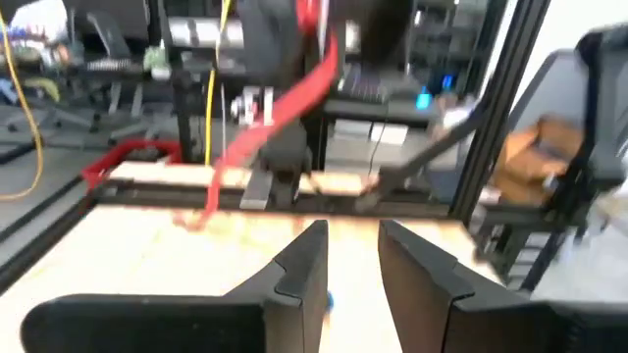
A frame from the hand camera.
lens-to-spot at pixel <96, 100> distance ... 297.5 centimetres
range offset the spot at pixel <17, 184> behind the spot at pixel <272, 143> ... 152.6 centimetres
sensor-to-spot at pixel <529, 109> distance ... 132.7 centimetres
